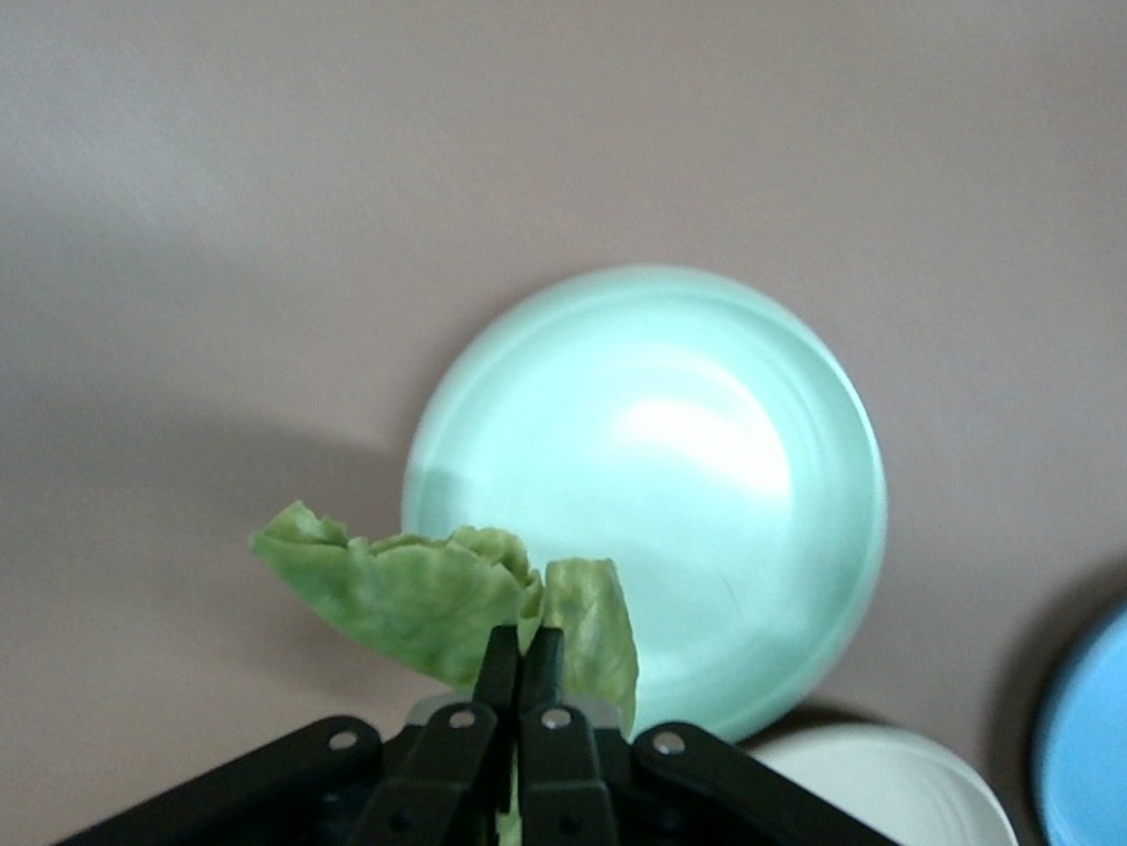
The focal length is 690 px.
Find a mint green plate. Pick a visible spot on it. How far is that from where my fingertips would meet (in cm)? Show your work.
Where the fingertips would meet: pixel (526, 688), depth ≈ 16.4 cm
Mint green plate: pixel (647, 418), depth ≈ 28.4 cm
Forward = object depth - fingertip depth = 28.4 - 16.4 = 12.0 cm
Right of the fingertips ≈ 4.3 cm
Down from the fingertips ≈ -6.7 cm
Total distance = √(forward² + right² + down²) = √(12.0² + 4.3² + (-6.7)²) = 14.4 cm
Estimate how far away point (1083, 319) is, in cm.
31.7
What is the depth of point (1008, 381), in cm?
31.6
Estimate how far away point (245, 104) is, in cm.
25.9
